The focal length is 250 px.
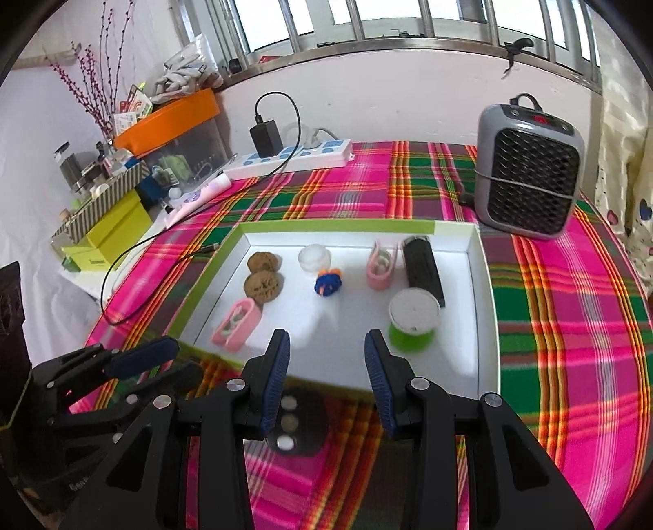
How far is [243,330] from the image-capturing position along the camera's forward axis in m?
0.194

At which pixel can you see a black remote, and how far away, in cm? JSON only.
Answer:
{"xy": [423, 271], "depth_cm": 18.1}

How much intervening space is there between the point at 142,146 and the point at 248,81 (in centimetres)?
28.6

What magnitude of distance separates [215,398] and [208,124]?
0.629 m

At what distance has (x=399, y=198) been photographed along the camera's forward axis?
29.0 centimetres

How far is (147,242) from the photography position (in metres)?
0.381

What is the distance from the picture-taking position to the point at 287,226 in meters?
0.247

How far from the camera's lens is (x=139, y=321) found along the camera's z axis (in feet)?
0.816

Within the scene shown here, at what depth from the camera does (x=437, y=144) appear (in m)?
0.397

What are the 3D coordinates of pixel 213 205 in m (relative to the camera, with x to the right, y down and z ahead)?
(-0.195, -0.119, 0.398)

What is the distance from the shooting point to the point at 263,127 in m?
0.386

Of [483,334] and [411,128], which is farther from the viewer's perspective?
[411,128]

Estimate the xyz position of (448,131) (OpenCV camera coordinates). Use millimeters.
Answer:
(257, -296, 415)

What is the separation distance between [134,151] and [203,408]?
0.632 m

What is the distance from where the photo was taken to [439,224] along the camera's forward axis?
0.646 feet

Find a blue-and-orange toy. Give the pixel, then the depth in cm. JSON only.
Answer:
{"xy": [327, 283], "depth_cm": 20.3}

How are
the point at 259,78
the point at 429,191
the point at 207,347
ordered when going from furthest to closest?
1. the point at 259,78
2. the point at 429,191
3. the point at 207,347

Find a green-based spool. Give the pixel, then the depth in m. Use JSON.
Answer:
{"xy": [413, 318], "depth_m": 0.147}

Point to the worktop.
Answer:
(571, 326)

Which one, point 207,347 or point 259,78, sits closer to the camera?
point 207,347

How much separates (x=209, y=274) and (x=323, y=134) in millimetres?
386
